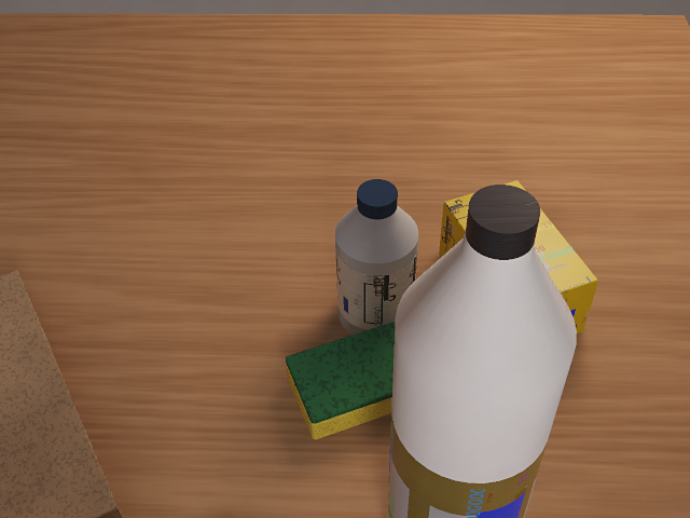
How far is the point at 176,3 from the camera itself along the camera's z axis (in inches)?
102.53

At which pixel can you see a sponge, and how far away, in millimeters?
(344, 380), 633 millimeters

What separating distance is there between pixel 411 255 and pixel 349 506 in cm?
19.0

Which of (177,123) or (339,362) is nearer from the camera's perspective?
(339,362)

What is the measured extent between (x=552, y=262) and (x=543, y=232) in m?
0.03

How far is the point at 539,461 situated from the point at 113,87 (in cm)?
68.3

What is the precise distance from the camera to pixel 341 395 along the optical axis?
62.4cm

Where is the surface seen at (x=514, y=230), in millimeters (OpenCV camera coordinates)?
(70, -12, 342)

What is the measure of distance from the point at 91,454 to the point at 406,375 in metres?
0.29

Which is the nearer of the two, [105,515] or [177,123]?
[105,515]

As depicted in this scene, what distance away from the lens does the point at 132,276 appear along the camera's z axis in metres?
0.75

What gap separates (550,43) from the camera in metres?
0.99

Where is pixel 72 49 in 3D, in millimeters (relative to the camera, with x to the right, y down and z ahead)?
(-326, -251, 1000)

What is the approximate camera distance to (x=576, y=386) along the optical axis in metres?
0.66

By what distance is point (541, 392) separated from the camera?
1.262ft

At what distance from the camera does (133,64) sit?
97.6 centimetres

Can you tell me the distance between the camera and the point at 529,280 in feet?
1.20

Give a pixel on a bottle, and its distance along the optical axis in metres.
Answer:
(374, 257), 0.622 metres

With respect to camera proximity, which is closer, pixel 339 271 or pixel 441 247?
pixel 339 271
